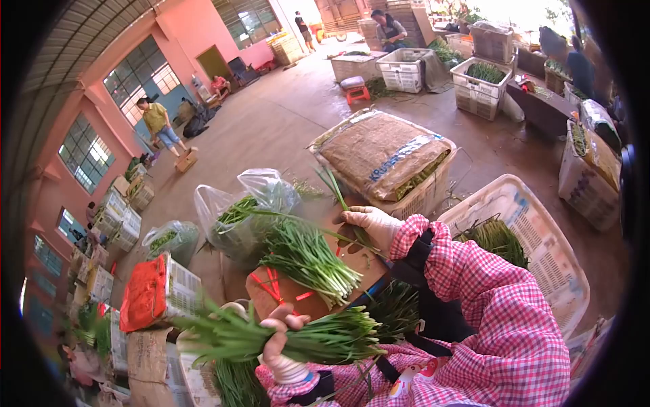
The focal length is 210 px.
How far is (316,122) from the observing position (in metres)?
2.070

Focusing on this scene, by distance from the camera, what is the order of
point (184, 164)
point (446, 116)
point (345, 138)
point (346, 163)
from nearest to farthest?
1. point (346, 163)
2. point (345, 138)
3. point (446, 116)
4. point (184, 164)

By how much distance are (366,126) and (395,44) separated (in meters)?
2.331

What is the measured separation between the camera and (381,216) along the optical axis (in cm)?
37.0

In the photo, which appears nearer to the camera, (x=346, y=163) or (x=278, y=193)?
(x=346, y=163)

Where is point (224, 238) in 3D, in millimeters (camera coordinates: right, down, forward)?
(-493, 207, 1001)

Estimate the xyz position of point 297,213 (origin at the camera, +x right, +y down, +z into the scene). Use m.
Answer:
(-0.109, 0.079, 1.090)

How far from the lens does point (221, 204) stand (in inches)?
46.52

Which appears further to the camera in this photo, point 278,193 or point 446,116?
point 446,116

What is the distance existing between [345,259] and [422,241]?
1.398ft

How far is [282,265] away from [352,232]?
0.474 meters

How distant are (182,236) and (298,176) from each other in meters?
1.047

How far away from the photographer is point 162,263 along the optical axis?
0.992m

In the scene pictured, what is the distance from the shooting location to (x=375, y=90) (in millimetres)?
2048

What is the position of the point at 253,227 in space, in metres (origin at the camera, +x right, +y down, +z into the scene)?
(-0.311, 0.136, 0.958)

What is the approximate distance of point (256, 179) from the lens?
103.4 cm

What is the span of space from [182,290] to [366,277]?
1131mm

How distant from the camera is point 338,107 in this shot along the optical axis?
2.186 meters

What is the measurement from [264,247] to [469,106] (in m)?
1.910

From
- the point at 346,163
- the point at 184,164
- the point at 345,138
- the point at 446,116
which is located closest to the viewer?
the point at 346,163

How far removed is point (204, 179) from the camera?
7.778ft

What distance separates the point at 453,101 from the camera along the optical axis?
1.599 metres

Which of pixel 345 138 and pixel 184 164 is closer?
pixel 345 138
